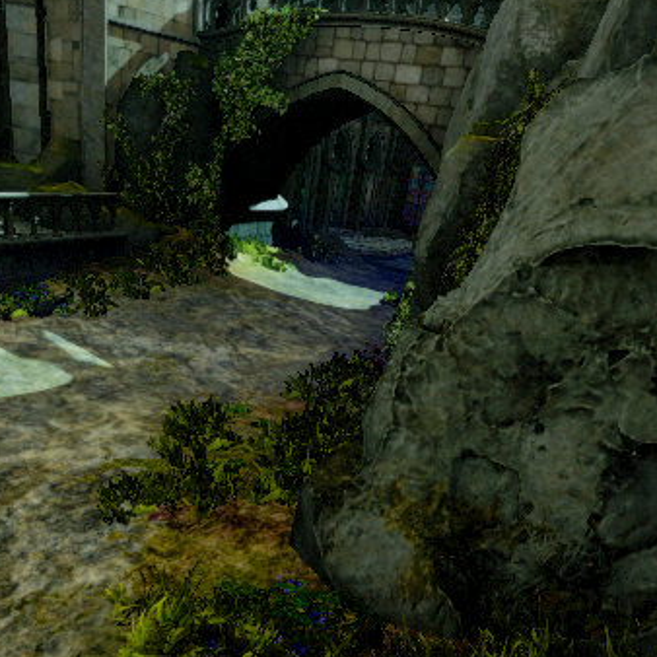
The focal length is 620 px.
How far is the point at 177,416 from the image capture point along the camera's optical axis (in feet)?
28.6

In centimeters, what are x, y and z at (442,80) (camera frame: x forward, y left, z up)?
(1546, -249, 550)

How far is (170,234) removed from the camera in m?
17.1

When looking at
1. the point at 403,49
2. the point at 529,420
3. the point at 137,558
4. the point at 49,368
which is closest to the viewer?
the point at 529,420

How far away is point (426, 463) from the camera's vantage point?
5.22m

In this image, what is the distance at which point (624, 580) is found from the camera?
13.3ft

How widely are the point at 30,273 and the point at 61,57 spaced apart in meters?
6.69

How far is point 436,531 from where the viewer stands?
4842 millimetres

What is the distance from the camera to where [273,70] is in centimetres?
1725

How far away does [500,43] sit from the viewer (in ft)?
40.0

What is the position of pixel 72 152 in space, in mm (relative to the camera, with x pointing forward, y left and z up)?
(16303, 6680, 4443)

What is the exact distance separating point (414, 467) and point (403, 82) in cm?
1275

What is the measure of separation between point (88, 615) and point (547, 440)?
4.13 metres

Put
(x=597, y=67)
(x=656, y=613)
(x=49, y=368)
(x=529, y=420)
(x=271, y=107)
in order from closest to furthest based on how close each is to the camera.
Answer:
1. (x=656, y=613)
2. (x=529, y=420)
3. (x=597, y=67)
4. (x=49, y=368)
5. (x=271, y=107)

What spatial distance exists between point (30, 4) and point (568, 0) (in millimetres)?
12291

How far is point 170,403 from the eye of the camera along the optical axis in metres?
8.72

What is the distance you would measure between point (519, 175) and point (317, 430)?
3853 mm

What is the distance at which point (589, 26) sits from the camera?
11391mm

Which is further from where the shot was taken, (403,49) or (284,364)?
(403,49)

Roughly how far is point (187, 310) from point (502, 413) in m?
9.84

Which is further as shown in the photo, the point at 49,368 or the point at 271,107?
the point at 271,107

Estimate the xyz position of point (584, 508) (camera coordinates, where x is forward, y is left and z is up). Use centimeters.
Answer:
(457, -183, -133)

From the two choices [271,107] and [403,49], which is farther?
[271,107]
